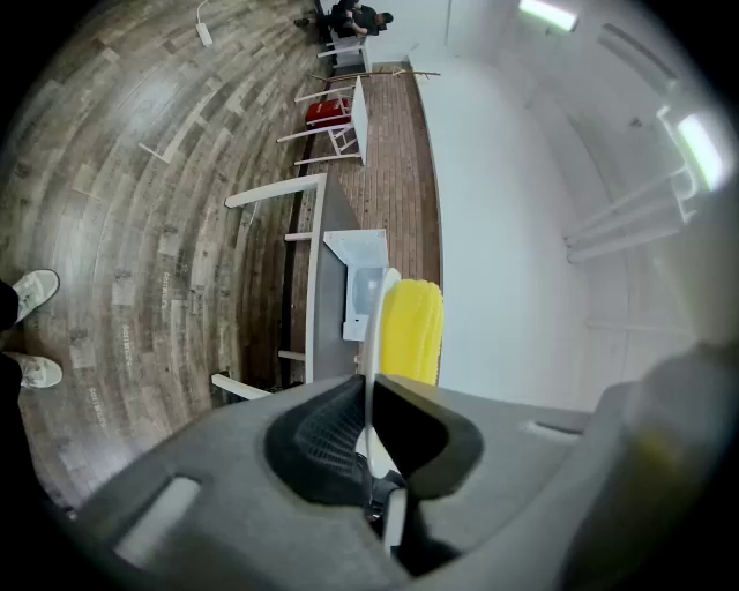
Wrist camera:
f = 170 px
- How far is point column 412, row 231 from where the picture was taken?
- 145.3 centimetres
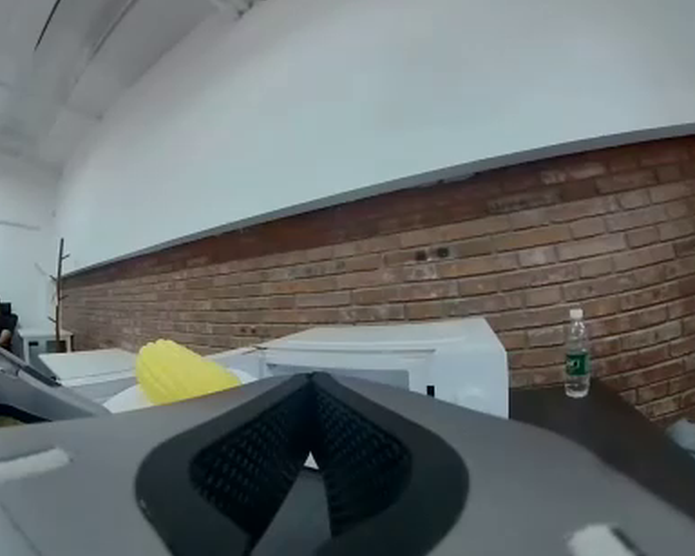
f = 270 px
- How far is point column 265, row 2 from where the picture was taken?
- 105.5 centimetres
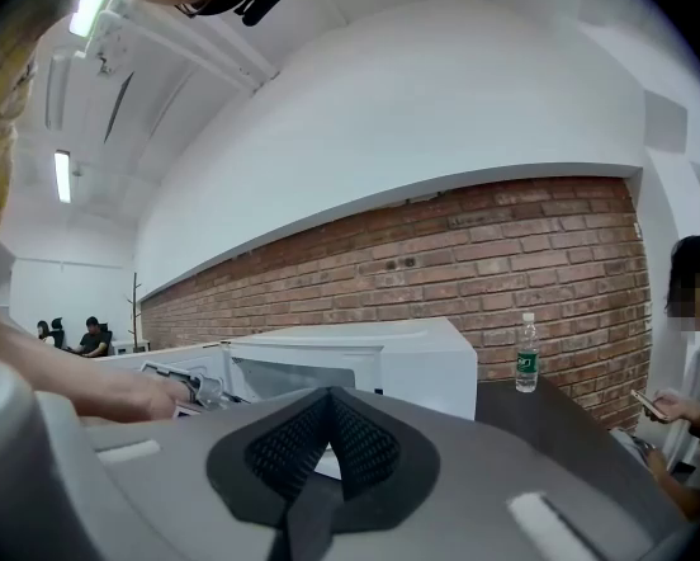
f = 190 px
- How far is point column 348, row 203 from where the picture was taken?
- 68.0 centimetres
